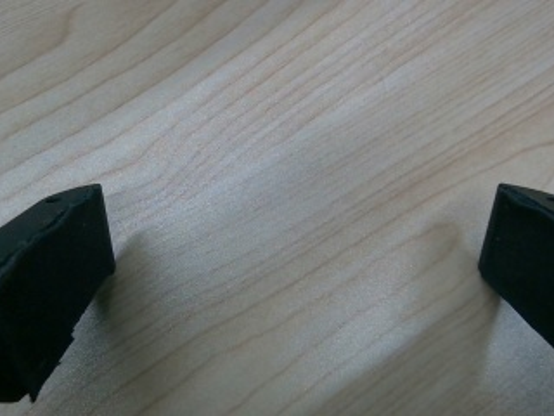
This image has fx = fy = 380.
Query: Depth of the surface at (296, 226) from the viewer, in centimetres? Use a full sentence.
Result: The camera is separated from the surface at (296, 226) by 10.1 centimetres.
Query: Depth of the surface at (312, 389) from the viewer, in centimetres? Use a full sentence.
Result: The camera is separated from the surface at (312, 389) by 8.7 centimetres.
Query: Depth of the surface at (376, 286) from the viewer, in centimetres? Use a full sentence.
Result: The camera is separated from the surface at (376, 286) by 9.6 centimetres.
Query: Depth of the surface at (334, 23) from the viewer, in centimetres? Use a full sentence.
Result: The camera is separated from the surface at (334, 23) by 12.9 centimetres.
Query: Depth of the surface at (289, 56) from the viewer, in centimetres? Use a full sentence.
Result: The camera is separated from the surface at (289, 56) by 12.3 centimetres.
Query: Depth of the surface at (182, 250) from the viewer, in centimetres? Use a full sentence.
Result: The camera is separated from the surface at (182, 250) by 9.8 centimetres.
